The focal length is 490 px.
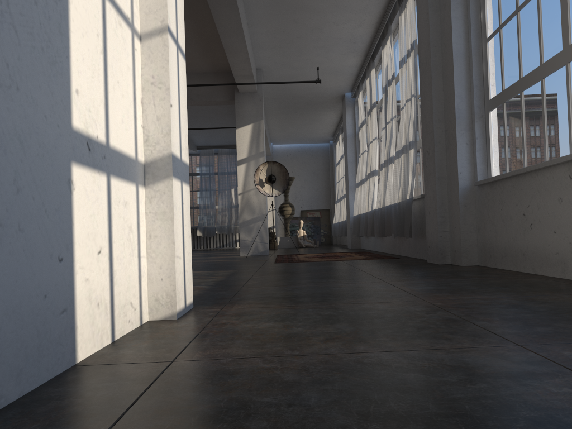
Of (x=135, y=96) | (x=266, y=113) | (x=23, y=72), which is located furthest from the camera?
(x=266, y=113)

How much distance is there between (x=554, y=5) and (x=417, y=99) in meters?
3.32

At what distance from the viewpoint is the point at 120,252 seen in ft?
6.59

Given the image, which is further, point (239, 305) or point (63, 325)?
point (239, 305)

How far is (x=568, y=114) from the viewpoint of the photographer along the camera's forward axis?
11.8 ft

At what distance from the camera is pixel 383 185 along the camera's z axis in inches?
327

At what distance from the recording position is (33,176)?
134 cm

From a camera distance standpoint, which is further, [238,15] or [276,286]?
[238,15]

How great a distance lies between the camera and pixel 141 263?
2275 millimetres

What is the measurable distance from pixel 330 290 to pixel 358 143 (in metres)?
9.68

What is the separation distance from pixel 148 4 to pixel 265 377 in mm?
1932

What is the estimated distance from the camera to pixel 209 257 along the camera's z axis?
410 inches

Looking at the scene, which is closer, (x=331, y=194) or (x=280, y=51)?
(x=280, y=51)

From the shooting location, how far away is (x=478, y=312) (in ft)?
7.35

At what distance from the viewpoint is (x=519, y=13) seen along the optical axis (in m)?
4.33

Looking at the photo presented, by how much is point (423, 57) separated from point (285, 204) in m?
10.5

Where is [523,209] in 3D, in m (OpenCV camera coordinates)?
(1.81, -0.13, 4.13)

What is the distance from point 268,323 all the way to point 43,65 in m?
1.30

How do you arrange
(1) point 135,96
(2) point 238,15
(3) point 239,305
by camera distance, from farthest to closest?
(2) point 238,15, (3) point 239,305, (1) point 135,96

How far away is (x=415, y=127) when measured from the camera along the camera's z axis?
661cm

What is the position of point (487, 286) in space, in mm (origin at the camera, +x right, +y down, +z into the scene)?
(1187, 401, 3255)

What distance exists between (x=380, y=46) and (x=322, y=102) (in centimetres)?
440

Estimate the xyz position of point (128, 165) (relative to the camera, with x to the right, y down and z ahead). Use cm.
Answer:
(-77, -26, 215)
